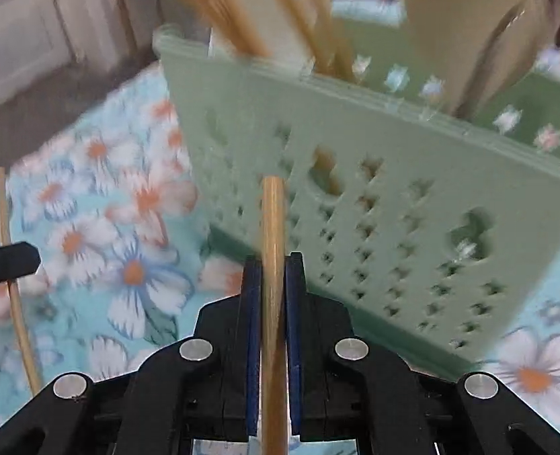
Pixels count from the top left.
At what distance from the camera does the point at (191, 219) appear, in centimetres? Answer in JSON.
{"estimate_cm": 26.0}
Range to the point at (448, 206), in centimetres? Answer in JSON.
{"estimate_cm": 12.0}
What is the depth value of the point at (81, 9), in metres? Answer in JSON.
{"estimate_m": 1.263}
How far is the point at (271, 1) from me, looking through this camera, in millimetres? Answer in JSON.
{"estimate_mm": 178}
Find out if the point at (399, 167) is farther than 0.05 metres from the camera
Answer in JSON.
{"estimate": true}
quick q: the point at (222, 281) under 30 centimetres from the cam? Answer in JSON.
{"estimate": true}
